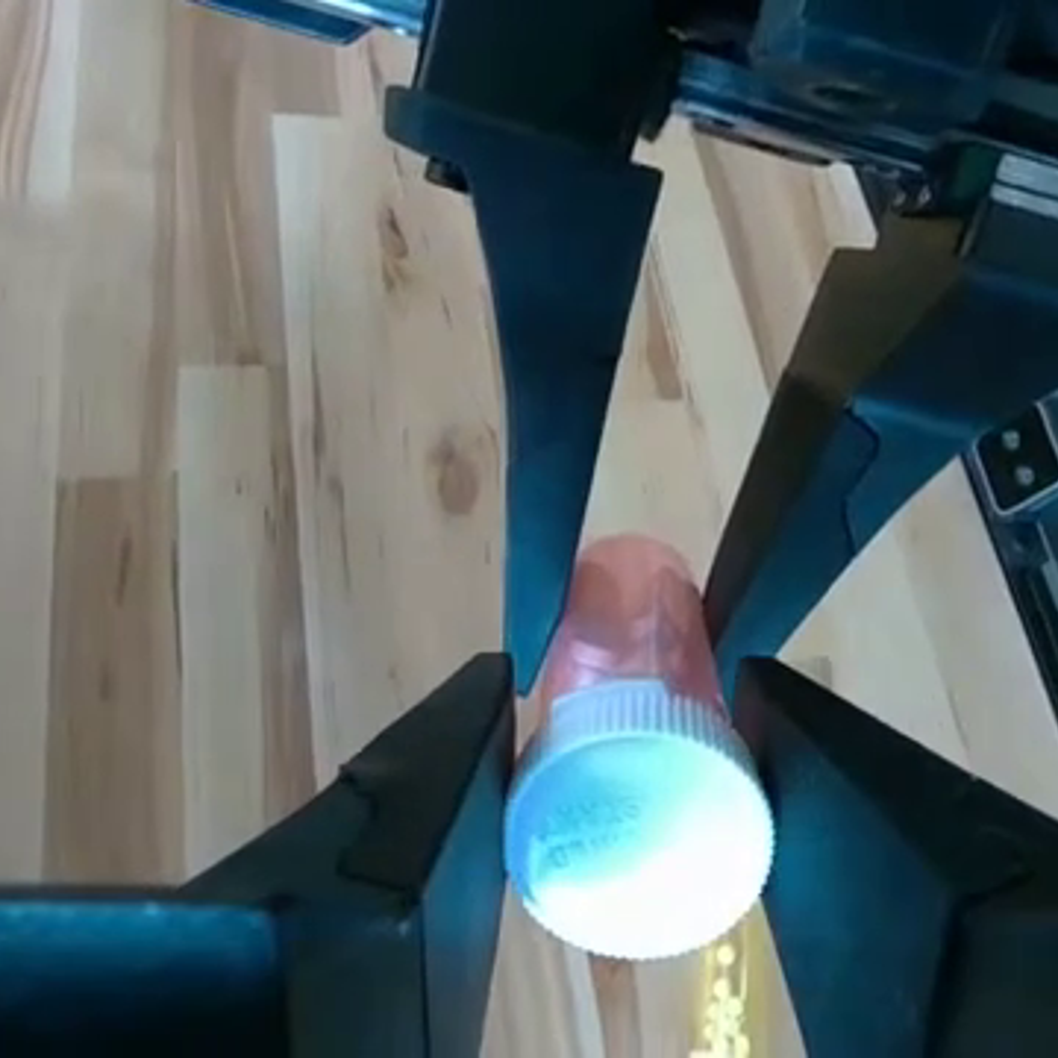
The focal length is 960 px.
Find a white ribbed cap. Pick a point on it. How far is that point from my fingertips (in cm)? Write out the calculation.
Where the fingertips would meet: at (641, 704), depth ≈ 11.0 cm
White ribbed cap: at (642, 824), depth ≈ 8.5 cm
Ahead = object depth - fingertip depth = 8.5 - 11.0 = -2.5 cm
Right of the fingertips ≈ -0.2 cm
Down from the fingertips ≈ 0.7 cm
Total distance = sqrt(ahead^2 + right^2 + down^2) = sqrt((-2.5)^2 + (-0.2)^2 + 0.7^2) = 2.6 cm
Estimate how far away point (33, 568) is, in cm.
34.1
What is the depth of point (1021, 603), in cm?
43.4
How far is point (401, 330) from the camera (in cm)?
41.9
